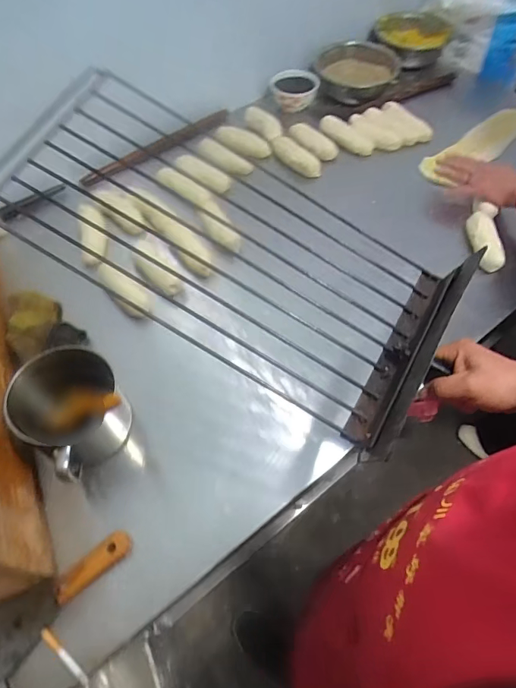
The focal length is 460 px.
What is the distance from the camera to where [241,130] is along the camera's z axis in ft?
3.44

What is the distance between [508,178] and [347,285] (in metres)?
0.64

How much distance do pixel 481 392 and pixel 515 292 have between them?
0.44m

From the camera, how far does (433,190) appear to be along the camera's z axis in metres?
1.02

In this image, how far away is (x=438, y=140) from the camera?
1.11 metres

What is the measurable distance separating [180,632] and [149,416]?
30.33 inches

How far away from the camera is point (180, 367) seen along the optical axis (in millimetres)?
773

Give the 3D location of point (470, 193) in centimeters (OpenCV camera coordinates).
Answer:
(43.8, -31.0, 94.5)

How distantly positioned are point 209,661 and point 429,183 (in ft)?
4.18

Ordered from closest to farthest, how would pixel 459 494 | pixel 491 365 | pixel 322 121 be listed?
pixel 459 494 < pixel 491 365 < pixel 322 121

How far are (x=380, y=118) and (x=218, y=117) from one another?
15.93 inches

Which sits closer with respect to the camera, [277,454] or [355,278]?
[355,278]

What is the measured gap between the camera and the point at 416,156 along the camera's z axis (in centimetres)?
106.9

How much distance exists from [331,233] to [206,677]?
3.764 ft

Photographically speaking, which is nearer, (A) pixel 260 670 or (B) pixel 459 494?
(B) pixel 459 494

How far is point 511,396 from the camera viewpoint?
0.47 m

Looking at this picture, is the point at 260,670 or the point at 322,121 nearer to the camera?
the point at 322,121

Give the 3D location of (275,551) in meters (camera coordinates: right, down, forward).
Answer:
(0.051, 0.595, 1.317)

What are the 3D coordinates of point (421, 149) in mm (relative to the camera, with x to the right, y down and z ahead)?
(387, -459, 1088)

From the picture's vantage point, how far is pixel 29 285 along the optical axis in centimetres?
89.8

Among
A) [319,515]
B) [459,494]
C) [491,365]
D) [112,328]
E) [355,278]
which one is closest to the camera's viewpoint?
[459,494]

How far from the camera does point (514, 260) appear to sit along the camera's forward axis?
33.37 inches

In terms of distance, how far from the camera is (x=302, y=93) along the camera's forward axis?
3.736 feet
